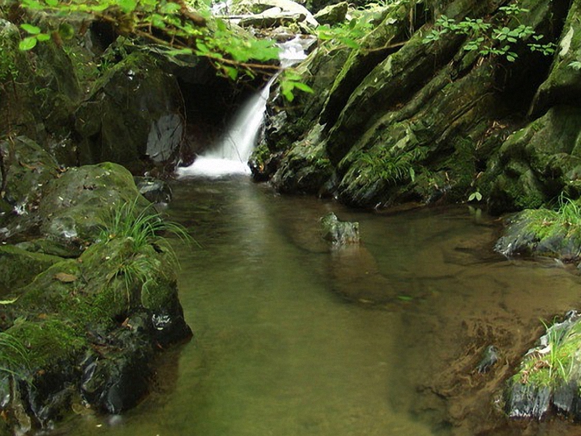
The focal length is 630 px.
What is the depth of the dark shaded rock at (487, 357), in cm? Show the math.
Edge pixels: (494, 345), (479, 373)
Actual size ≈ 23.4 cm
Apparent size = √((494 − 479)² + (373 − 345)²) = 32 px
Distance from the camera = focal length × actual size / apparent size = 630 × 23.4 / 32 = 460.7 cm
